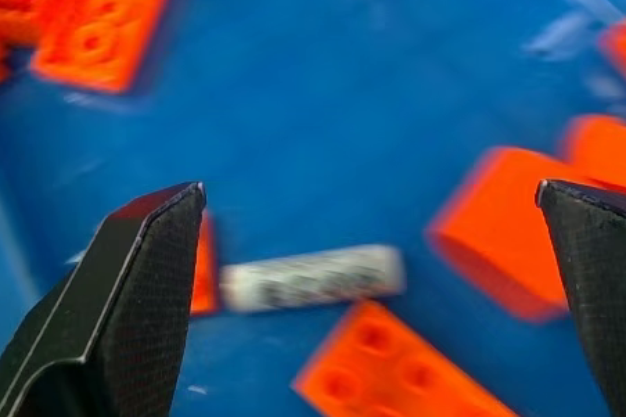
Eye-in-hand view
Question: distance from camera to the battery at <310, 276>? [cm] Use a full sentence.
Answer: Along the camera's viewing axis, the battery at <310, 276> is 14.1 cm out.

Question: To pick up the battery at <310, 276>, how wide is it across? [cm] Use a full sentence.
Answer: Edge to edge, the battery at <310, 276> spans 1.4 cm.

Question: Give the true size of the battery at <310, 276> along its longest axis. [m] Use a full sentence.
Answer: The estimated length of the battery at <310, 276> is 0.050 m.

